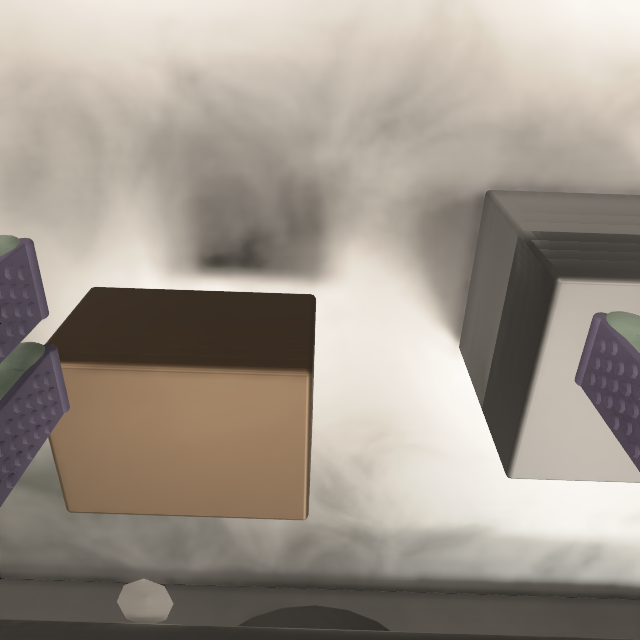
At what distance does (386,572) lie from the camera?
14.48 inches

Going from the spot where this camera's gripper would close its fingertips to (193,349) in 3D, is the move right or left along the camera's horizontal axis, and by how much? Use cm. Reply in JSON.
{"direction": "left", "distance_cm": 3.7}

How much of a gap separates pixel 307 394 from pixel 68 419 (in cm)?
7.1

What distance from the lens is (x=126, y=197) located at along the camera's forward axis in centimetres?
25.2

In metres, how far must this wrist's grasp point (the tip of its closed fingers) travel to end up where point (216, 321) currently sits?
0.062

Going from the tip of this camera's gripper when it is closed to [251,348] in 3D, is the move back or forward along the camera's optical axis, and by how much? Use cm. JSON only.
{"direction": "forward", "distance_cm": 3.9}

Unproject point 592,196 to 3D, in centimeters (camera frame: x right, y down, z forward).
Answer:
(11.3, -5.1, 24.2)

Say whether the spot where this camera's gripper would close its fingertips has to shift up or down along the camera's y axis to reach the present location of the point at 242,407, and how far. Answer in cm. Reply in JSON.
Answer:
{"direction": "down", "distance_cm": 2.2}

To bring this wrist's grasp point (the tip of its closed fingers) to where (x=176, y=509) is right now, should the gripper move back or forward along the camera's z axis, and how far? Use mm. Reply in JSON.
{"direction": "forward", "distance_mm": 56}

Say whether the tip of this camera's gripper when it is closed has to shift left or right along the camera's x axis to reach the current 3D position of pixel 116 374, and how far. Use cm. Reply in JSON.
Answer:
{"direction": "left", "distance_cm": 5.7}

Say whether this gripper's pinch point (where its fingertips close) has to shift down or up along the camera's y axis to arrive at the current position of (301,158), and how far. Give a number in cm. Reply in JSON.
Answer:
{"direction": "up", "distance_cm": 7.1}

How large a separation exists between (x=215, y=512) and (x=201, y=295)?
0.072m

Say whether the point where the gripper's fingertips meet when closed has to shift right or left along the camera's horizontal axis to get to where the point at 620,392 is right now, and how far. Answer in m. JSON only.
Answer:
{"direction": "right", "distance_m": 0.061}

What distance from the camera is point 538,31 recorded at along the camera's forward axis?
21.8 cm

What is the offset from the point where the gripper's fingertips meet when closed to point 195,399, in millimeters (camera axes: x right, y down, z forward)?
(-36, 19, 34)

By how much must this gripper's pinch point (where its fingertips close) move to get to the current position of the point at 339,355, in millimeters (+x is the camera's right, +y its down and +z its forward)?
(10, 14, 157)

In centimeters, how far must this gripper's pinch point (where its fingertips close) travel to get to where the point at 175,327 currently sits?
6.6

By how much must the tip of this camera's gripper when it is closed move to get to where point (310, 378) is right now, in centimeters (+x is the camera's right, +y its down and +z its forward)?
(-0.2, 1.3, 3.1)

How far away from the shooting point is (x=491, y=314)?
23.2 cm

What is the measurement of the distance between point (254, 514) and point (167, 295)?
7.9 cm
